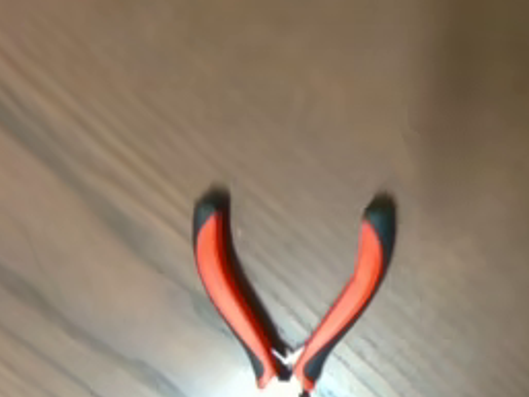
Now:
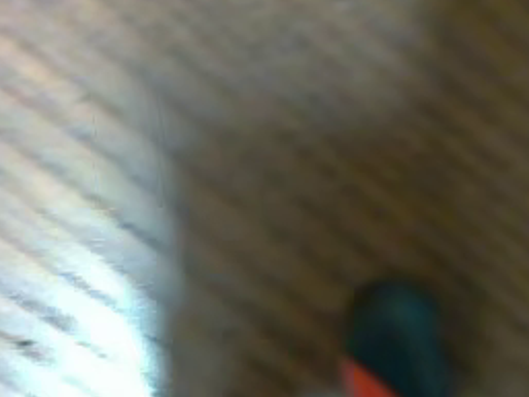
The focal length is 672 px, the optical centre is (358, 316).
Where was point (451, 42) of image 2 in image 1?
[432, 162]
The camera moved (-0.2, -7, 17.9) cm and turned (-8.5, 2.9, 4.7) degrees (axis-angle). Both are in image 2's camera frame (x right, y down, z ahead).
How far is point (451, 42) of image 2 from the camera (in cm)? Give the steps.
Match in image 1: (432, 162)
Lens distortion: small
With the camera's turn undone = (432, 162) rotated by (8.5, -2.9, -4.7) degrees = (383, 49)
Parallax in x = 383 - 451 = -68 px
Pixels from centre = 383 - 358 = 25 px
Depth = (focal length · move right - pixels from centre · move ahead) / parallax = (672 · (-0.2) - 25 · 17.9) / (-68) = (-134.4 - 447.5) / (-68) = -581.9 / (-68) = 8.6 cm
